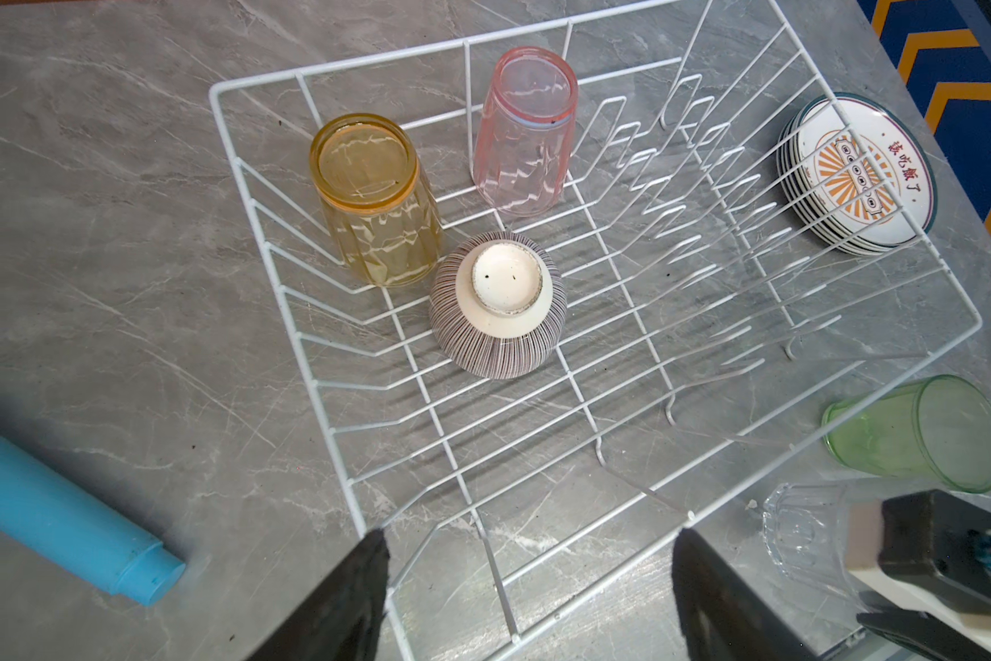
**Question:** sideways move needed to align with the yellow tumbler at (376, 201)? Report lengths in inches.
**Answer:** That's 4in left.

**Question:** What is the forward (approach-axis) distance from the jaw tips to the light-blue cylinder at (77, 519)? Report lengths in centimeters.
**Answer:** 10cm from the fingertips.

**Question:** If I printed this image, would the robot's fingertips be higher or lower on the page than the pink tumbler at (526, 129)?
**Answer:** The robot's fingertips are lower in the image.

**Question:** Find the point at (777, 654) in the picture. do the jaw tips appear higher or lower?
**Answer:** In the picture, the jaw tips appear higher than the point at (777, 654).

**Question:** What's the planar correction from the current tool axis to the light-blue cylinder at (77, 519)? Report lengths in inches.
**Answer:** Move 11in left and 4in down.

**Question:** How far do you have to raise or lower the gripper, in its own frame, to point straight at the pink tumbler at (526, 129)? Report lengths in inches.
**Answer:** It's 3in up.

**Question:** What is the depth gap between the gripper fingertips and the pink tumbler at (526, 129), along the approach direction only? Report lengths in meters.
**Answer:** Looks like 0.23m.

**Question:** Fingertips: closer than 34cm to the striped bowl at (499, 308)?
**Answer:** yep

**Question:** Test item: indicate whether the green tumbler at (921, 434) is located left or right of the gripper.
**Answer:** My answer: right.

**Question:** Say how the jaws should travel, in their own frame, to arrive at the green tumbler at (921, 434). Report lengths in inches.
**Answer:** Go 12in right, 4in down and 6in forward.

